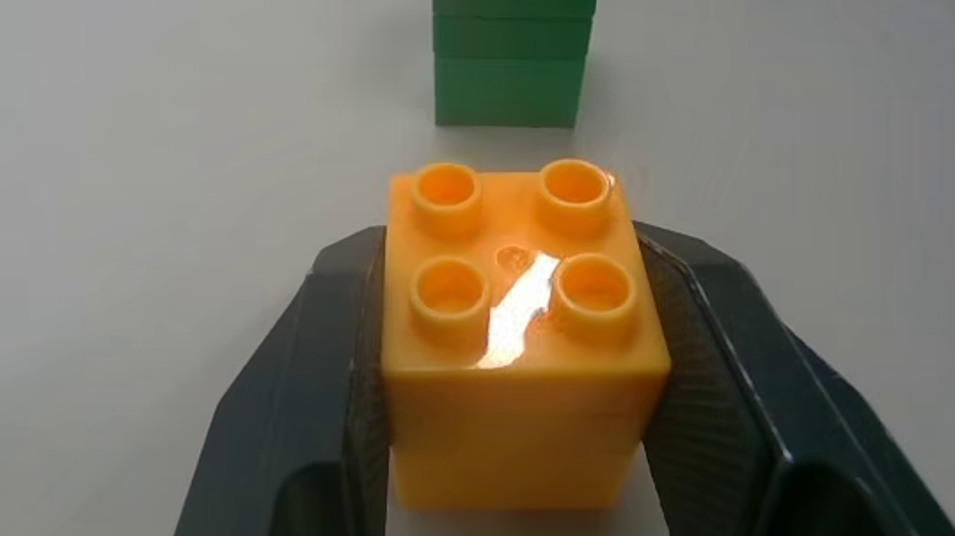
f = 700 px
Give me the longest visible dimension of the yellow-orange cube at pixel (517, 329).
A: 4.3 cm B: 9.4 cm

A

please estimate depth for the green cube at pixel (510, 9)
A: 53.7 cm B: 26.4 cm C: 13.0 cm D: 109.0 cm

C

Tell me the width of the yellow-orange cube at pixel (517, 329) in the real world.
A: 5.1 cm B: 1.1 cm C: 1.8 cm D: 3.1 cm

D

